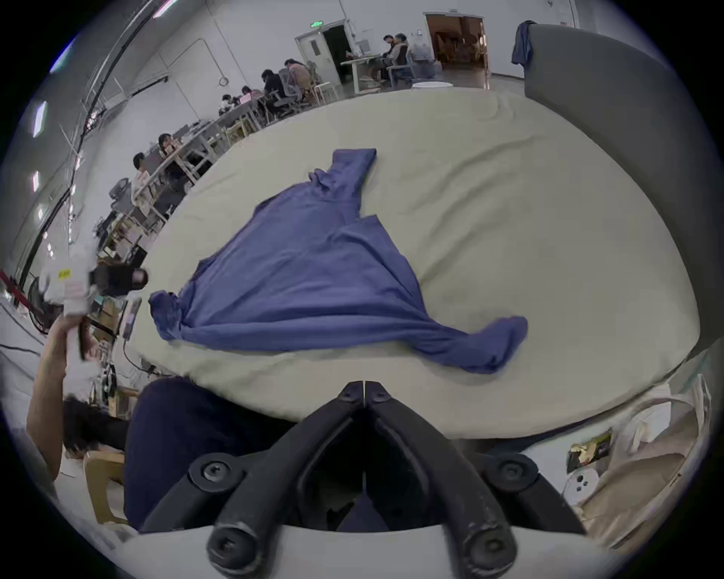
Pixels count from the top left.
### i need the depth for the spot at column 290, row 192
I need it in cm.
45.4 cm.

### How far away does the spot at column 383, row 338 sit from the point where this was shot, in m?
Depth: 0.242 m.

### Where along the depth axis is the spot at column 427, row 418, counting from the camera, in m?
0.194 m, roughly.

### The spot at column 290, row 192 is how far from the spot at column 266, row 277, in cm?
Roughly 24.1 cm in a straight line.

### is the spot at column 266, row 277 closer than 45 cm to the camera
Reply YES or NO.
YES

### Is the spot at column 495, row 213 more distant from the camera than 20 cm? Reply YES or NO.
YES

